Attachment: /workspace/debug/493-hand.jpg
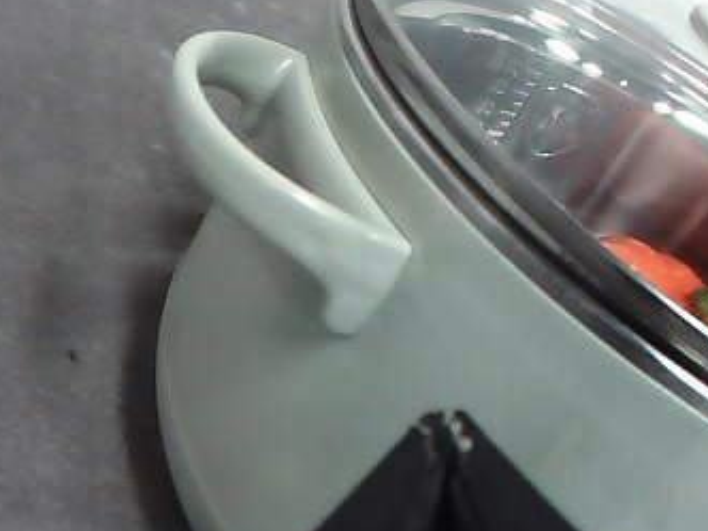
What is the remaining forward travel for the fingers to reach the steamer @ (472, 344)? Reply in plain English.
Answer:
The steamer @ (472, 344) is 4.9cm ahead.
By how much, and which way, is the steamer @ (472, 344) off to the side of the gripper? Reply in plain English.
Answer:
Estimate: 0.5cm right.
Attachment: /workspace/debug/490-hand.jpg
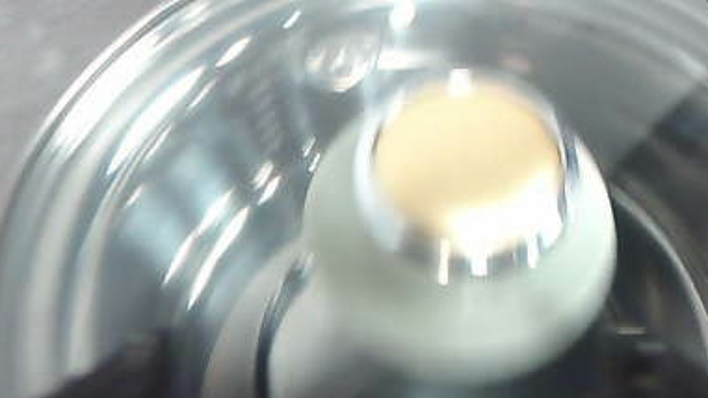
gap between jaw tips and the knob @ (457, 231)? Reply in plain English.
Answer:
3.0cm.
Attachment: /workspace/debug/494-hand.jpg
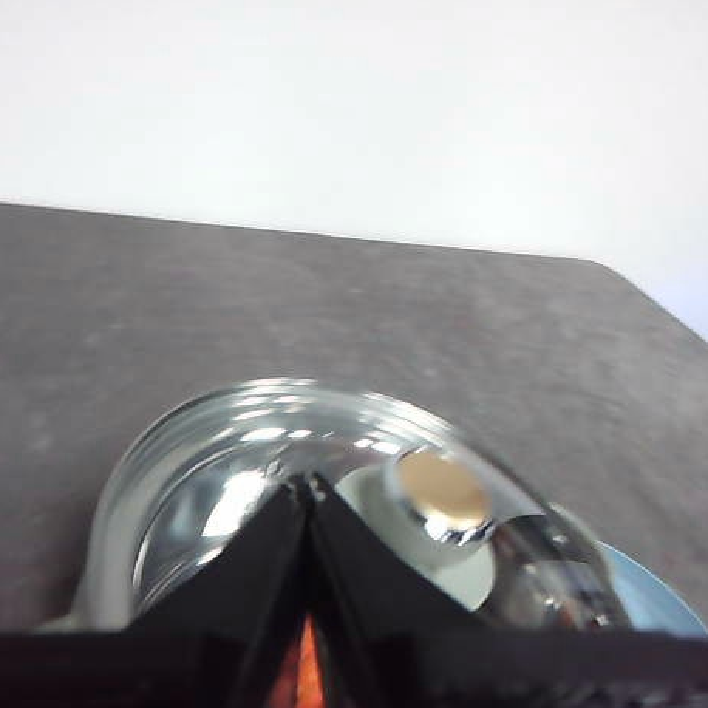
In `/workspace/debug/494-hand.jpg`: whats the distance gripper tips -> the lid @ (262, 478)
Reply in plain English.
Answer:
It's 23.2cm.
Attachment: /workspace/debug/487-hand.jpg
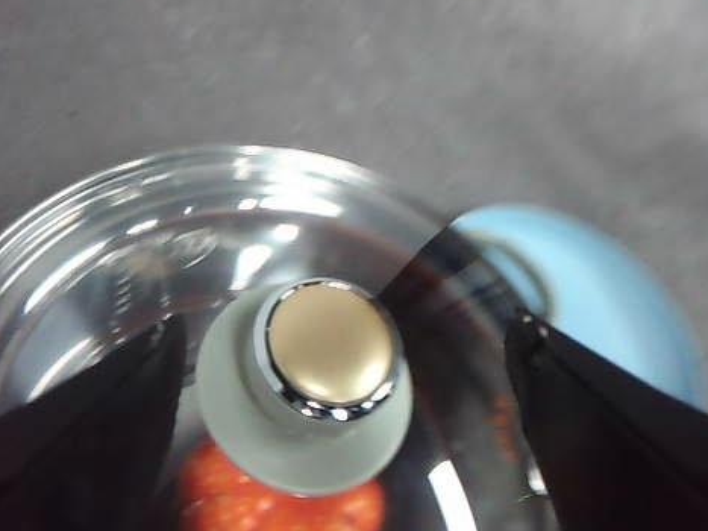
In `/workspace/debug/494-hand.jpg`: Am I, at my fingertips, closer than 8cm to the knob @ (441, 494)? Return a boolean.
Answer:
false
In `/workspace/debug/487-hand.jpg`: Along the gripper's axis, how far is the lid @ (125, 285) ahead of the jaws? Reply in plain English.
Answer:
Around 15.1cm to go.
